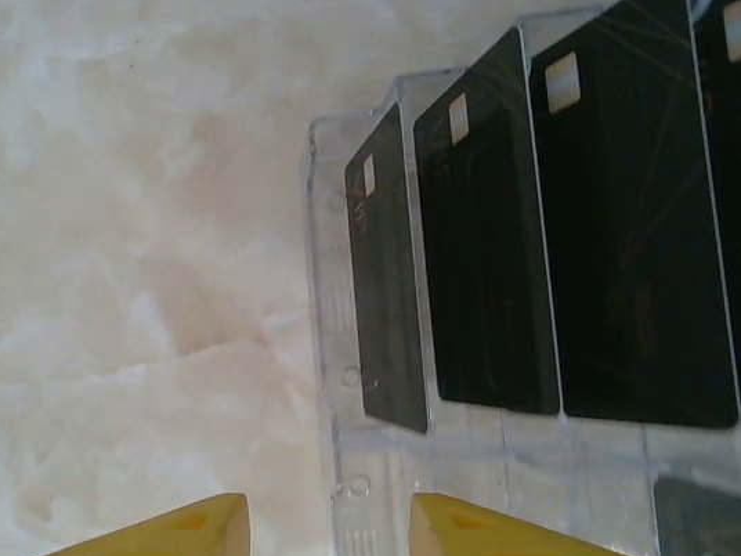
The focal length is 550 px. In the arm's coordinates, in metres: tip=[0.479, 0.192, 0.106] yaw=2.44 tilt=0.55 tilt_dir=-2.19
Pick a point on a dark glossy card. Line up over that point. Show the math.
Dark glossy card: at (474, 143)
Where the gripper would land: (342, 444)
Offset right in the image ≈ 0.035 m
Offset up in the image ≈ 0.082 m
Image right, in the arm's axes = (cos(yaw), sin(yaw)) = (cos(2.44), sin(2.44)) = (-0.764, 0.645)
Image up, in the arm's axes = (-sin(yaw), cos(yaw)) = (-0.645, -0.764)
Move = offset right × image right + offset up × image up = 0.035 × (-0.764, 0.645) + 0.082 × (-0.645, -0.764) = (-0.080, -0.040) m
New position = tip + move = (0.479, 0.192) + (-0.080, -0.040) = (0.399, 0.152) m
Length of the move = √((-0.080)² + (-0.040)²) = 0.089 m
Lined up before the move (within 0.02 m)? 0.089 ≥ 0.02, so no
